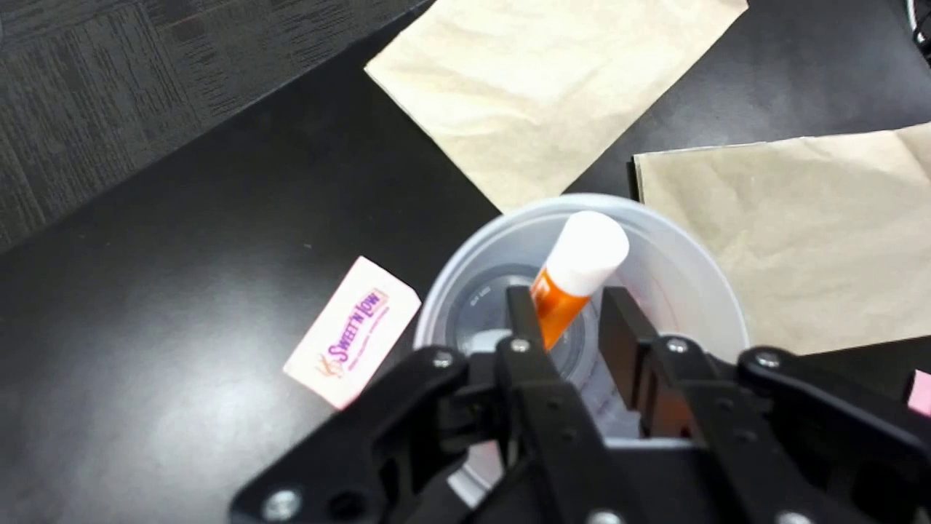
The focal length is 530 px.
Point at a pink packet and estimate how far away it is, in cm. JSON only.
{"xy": [369, 310], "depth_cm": 24.2}
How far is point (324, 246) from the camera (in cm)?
24.3
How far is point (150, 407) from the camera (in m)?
0.233
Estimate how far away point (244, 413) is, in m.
0.236
